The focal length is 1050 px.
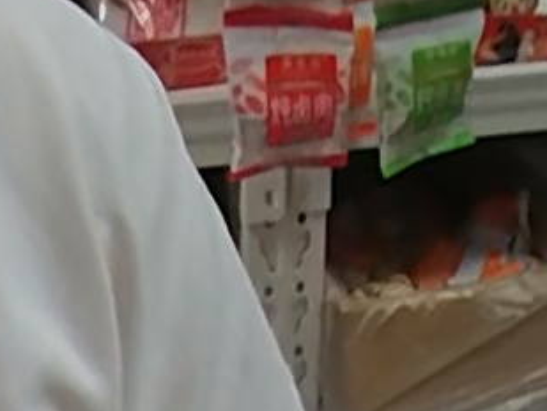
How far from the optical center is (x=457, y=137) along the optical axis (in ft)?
2.65

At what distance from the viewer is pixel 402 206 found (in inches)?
43.93

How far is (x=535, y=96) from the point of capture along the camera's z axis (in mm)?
1004

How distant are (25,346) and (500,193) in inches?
37.86

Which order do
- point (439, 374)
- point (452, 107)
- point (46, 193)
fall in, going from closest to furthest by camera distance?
1. point (46, 193)
2. point (452, 107)
3. point (439, 374)

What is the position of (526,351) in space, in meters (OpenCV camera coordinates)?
(0.249, 0.144, 1.017)

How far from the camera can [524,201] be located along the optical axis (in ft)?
3.58

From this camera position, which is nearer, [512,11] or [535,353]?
[512,11]

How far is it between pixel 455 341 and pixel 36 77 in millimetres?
827

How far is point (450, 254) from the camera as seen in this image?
1089 mm

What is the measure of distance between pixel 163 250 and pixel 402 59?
554mm

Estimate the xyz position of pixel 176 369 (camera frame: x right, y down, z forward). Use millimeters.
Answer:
(-21, 36, 231)

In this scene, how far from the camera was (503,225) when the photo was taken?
1.10 m

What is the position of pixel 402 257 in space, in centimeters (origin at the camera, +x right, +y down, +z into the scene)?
(14.0, 5.6, 112.2)

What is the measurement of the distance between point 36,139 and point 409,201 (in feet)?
3.09

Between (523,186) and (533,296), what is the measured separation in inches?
6.83

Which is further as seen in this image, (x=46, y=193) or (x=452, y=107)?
(x=452, y=107)

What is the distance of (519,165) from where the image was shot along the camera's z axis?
3.663 feet

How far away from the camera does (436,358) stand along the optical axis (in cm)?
98.1

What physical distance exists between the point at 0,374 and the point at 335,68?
0.56 m

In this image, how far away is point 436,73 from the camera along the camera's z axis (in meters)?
0.77

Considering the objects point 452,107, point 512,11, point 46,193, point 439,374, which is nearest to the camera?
point 46,193
